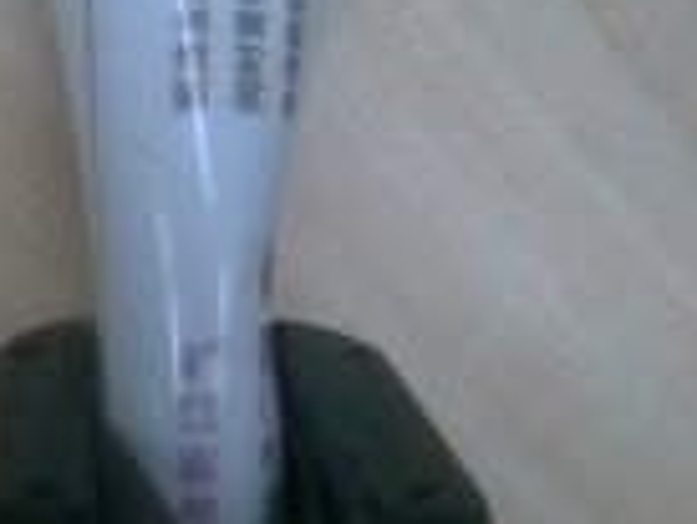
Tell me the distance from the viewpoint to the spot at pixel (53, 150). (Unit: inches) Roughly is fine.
It's roughly 5 inches from the lens.

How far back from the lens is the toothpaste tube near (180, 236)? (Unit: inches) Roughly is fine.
I'd estimate 3 inches.

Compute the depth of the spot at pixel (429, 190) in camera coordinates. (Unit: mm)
The depth is 125 millimeters.

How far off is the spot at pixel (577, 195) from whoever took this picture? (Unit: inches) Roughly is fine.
Approximately 5 inches.

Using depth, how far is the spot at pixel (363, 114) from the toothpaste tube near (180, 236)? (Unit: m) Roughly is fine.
0.05 meters or so.

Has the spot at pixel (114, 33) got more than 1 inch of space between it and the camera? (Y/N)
Y.

